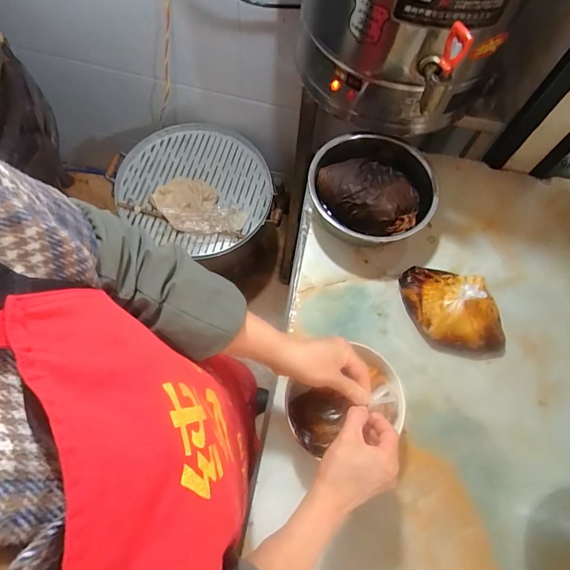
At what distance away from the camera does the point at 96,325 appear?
228 mm

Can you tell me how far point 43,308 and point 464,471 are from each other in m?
0.57

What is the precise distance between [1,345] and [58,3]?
47.49 inches

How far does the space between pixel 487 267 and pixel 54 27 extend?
1253mm

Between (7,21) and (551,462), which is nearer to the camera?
(551,462)

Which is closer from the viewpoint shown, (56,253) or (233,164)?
(56,253)

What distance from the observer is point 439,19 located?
476mm

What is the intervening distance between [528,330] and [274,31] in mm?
827

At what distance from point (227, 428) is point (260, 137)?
103.4cm

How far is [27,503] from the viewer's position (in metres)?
0.17

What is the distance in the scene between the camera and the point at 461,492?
541 millimetres

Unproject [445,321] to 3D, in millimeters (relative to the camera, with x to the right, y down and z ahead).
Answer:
(242, 54, 595)

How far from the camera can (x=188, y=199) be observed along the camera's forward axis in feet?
3.78

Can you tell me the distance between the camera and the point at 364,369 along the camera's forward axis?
0.49 m

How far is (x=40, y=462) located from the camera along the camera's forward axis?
0.18m

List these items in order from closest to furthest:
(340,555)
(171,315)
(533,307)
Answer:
(171,315), (340,555), (533,307)

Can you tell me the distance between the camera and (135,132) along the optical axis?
1426 millimetres

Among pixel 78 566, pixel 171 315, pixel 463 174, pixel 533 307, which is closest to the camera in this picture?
pixel 78 566

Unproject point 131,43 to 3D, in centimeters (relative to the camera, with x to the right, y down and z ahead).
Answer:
(-41.0, -64.6, 105.6)

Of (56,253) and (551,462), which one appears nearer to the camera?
(56,253)

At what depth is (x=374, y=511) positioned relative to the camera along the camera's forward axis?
53.5cm

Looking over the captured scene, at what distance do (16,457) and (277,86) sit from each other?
1.09 m

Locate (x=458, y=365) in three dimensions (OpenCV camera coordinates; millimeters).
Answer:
(267, 124, 607)
